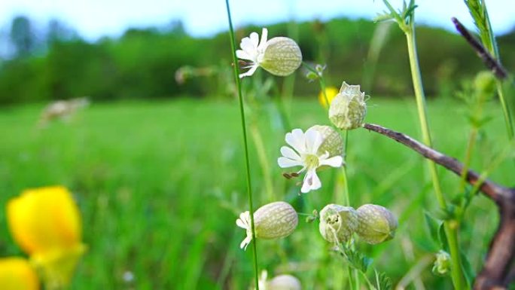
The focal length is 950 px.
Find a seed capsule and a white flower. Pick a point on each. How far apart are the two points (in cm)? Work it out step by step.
Seed capsule: pixel (269, 221), depth ≈ 32.2 cm
White flower: pixel (269, 54), depth ≈ 32.8 cm
Offset in the image plane ≈ 5.7 cm
Depth offset = 32.8 − 32.2 = 0.6 cm
Total distance = √(offset in the image plane² + depth offset²) = √(5.7² + 0.6²) = 5.7 cm
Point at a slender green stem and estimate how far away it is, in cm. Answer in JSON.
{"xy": [422, 111], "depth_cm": 31.0}
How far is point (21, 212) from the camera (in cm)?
39.2
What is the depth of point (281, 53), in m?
0.328
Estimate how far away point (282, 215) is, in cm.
32.2
